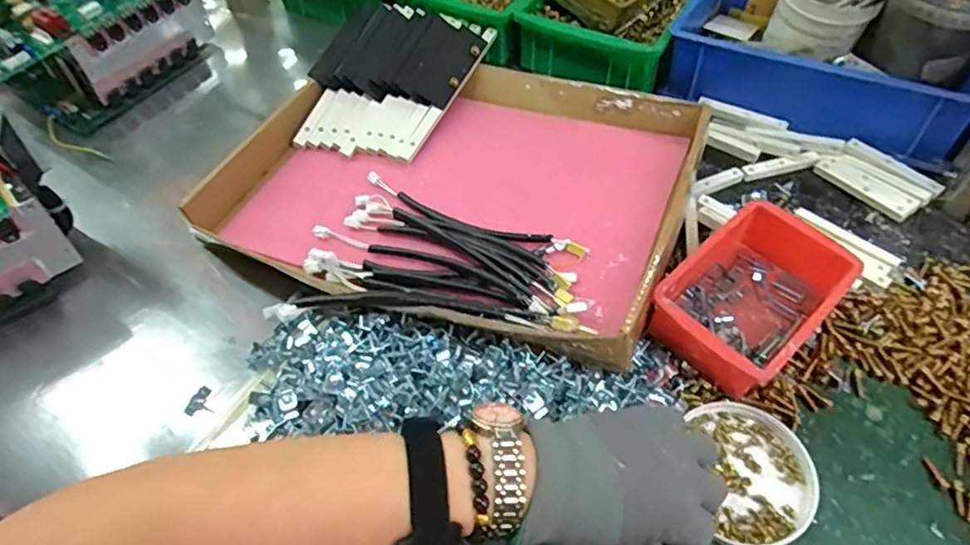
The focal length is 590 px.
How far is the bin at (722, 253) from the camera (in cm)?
45.9
